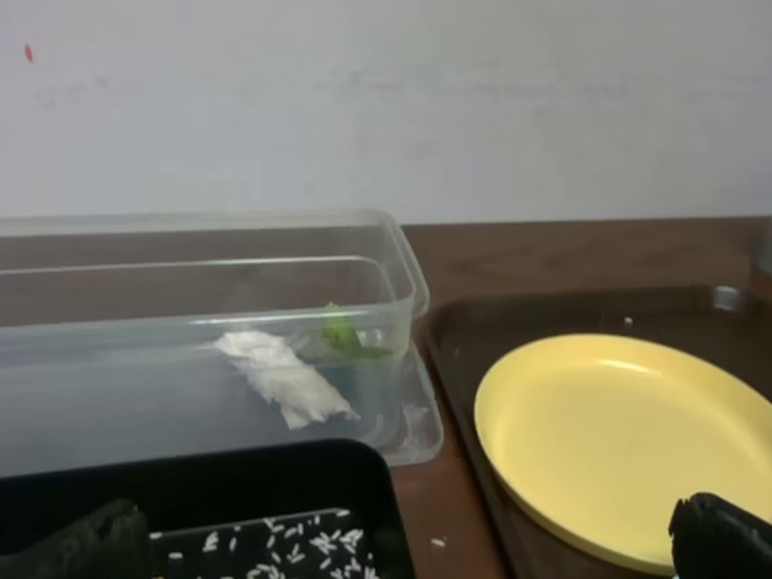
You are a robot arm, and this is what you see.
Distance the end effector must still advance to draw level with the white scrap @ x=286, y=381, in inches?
7.0in.
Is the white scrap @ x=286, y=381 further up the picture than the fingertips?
Yes.
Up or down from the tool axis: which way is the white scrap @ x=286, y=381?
Down.
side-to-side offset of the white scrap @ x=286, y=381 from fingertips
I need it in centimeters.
Left by 6.1cm.
